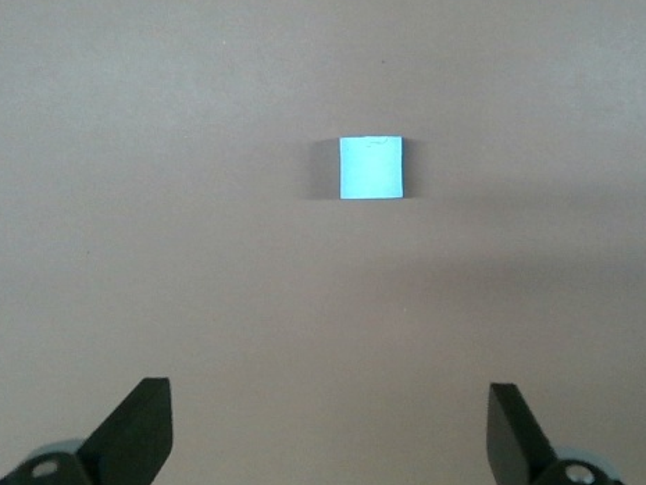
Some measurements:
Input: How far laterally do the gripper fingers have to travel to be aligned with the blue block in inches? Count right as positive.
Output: 0.6
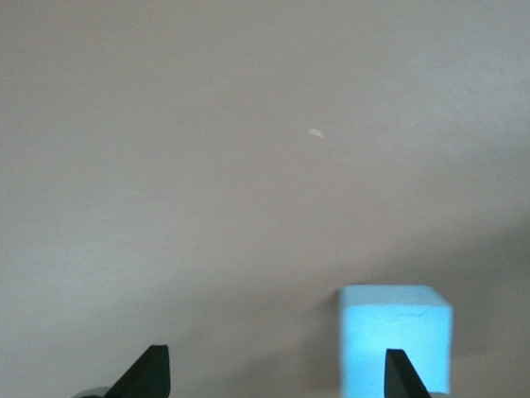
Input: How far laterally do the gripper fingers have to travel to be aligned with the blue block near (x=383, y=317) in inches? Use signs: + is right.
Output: 2.4
